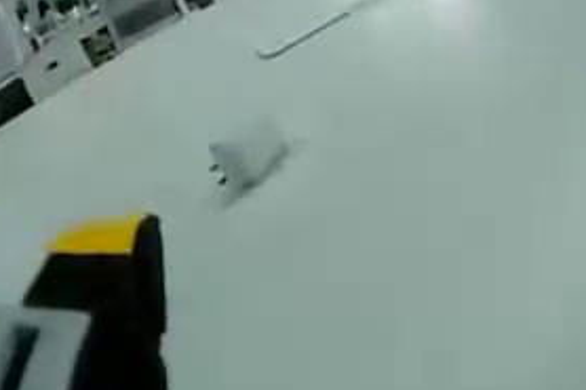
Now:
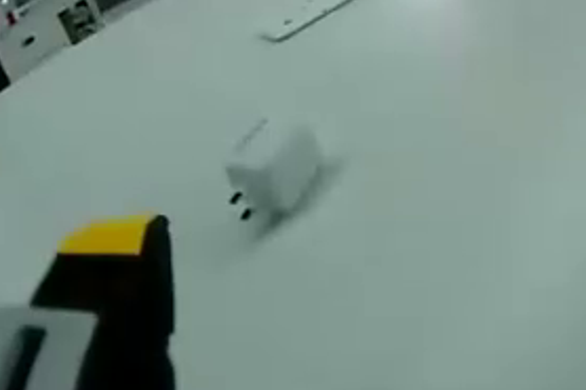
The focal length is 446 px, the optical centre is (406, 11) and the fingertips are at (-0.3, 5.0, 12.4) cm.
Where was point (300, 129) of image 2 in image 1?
[268, 117]
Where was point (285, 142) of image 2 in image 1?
[253, 126]
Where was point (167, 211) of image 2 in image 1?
[157, 211]
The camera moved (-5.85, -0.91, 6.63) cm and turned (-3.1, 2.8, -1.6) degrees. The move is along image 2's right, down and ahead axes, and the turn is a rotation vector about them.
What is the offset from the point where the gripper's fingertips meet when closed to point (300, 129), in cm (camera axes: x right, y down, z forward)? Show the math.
Same point in image 1: (268, 117)
Lens distortion: too large to triangulate
Depth: about 23.8 cm
Right of the camera: about -5.9 cm
Down from the camera: about 6.6 cm
Offset = (right, down, depth) - fingertips = (-5.9, 6.6, 23.8) - (-0.3, 5.0, 12.4) = (-5.6, 1.6, 11.4) cm
Would the fingertips close on that exact spot? no
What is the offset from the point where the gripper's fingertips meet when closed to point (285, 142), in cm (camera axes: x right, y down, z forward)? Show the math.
Same point in image 1: (253, 126)
Lens distortion: too large to triangulate
Depth: about 22.6 cm
Right of the camera: about -6.5 cm
Down from the camera: about 7.0 cm
Offset = (right, down, depth) - fingertips = (-6.5, 7.0, 22.6) - (-0.3, 5.0, 12.4) = (-6.2, 2.0, 10.2) cm
Would the fingertips close on that exact spot? no
